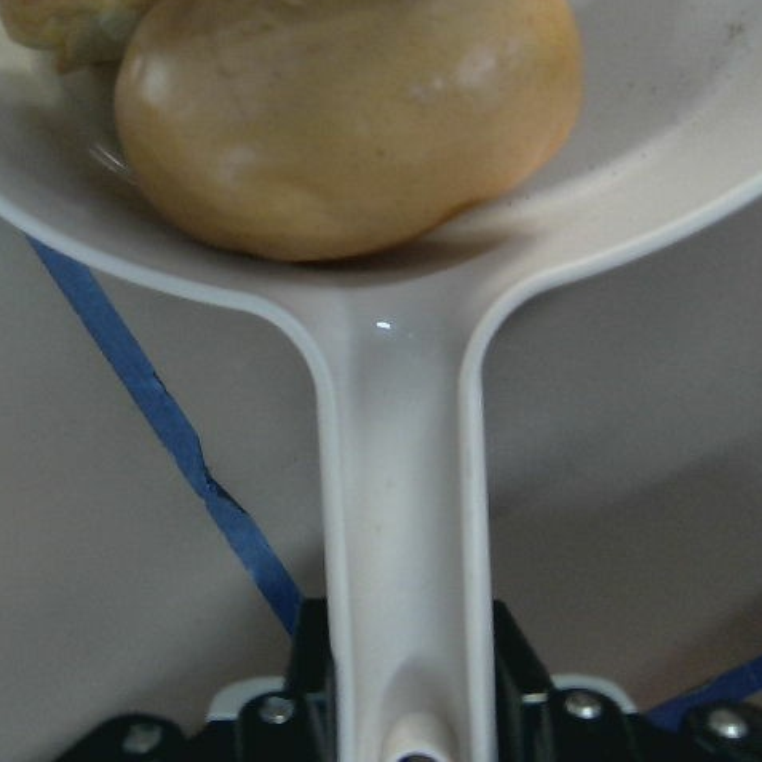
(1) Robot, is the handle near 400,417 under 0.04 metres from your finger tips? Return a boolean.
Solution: False
